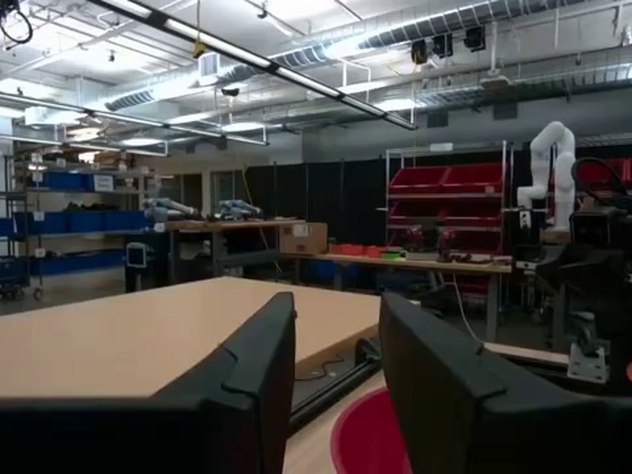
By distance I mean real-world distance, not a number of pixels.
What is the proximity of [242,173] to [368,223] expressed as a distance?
6.427ft

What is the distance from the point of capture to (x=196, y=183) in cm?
561.5

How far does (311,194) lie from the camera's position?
4962 mm

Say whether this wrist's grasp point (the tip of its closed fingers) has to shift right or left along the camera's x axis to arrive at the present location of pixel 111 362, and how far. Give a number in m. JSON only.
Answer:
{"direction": "left", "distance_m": 0.338}

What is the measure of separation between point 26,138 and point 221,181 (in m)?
2.363

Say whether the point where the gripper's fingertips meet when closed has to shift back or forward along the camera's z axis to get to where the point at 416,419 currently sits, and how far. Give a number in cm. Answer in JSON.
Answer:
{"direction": "back", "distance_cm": 2.5}

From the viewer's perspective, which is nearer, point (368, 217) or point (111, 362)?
point (111, 362)

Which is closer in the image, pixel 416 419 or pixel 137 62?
pixel 416 419

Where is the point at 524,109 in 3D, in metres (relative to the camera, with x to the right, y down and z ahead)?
(2.597, -1.582, 5.336)

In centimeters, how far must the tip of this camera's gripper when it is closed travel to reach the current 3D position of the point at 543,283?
52.6

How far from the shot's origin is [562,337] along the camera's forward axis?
3.503 meters

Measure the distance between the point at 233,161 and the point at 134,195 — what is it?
134.7 centimetres

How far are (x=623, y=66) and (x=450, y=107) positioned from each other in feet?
6.012

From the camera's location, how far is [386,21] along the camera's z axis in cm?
382.4

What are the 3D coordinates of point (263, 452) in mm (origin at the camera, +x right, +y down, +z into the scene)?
(-8, 32, 63)

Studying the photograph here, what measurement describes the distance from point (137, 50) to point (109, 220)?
6.222ft

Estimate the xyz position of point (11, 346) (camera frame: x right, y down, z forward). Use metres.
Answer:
(-0.543, 0.196, 0.741)

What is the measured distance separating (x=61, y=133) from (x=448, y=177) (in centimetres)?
477.7

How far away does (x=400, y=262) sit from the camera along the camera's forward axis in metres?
3.084

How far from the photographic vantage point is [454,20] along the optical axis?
12.051 ft

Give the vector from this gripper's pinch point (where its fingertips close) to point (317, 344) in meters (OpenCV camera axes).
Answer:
(-0.005, 0.177, 0.673)

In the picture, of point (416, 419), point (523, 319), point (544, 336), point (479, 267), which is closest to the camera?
point (416, 419)

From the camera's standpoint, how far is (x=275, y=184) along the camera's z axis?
204.39 inches

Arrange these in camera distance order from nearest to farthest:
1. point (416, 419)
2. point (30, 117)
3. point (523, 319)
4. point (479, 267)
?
1. point (416, 419)
2. point (479, 267)
3. point (523, 319)
4. point (30, 117)

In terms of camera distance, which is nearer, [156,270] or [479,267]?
[479,267]

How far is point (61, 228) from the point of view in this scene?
3.973 meters

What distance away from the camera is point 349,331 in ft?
2.865
